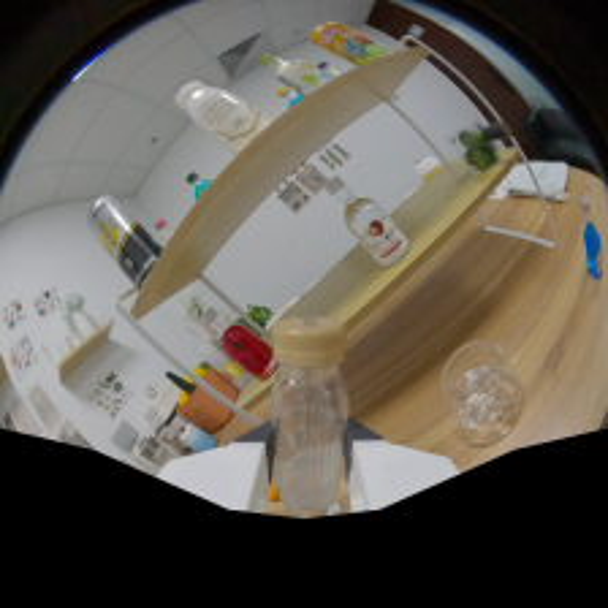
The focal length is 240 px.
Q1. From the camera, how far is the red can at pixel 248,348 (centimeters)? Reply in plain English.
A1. Estimated at 24.7 cm.

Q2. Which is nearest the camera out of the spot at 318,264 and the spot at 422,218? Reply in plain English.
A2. Should be the spot at 422,218.

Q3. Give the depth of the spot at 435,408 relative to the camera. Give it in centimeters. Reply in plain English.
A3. Close to 23.0 cm.

